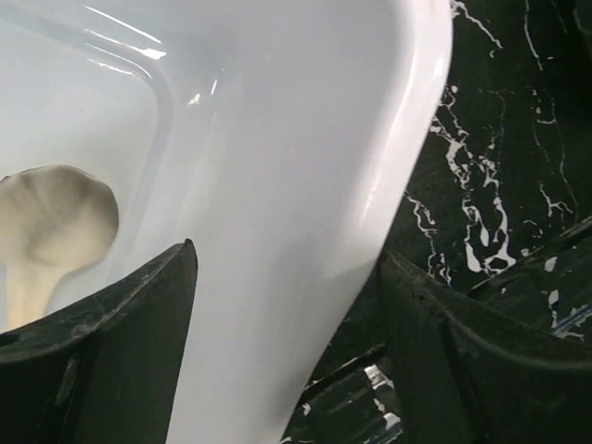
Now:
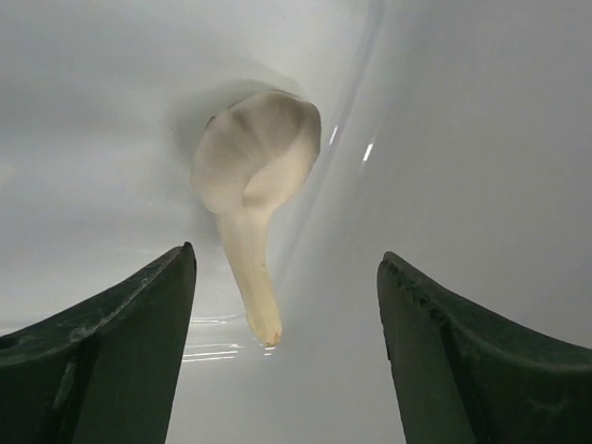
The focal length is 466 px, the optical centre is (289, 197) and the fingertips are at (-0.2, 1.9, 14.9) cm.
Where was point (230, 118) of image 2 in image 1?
[18, 179]
